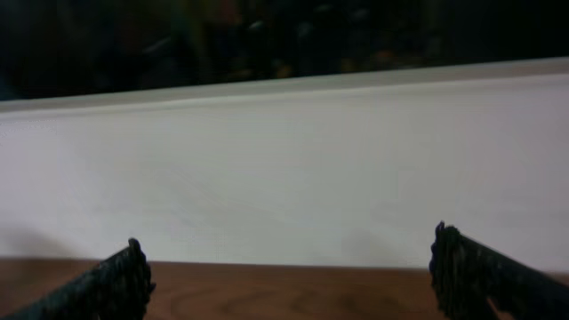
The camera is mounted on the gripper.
Prompt: What's the range from the camera to point column 116, row 302 in centimetres?
Response: 8.0

Prompt: Has point column 327, row 66 got more than 26 centimeters of space between it and the camera? True or false?
Response: true

Prompt: Out of point column 362, row 246 and point column 512, row 89, which one is the farther away?
Response: point column 362, row 246

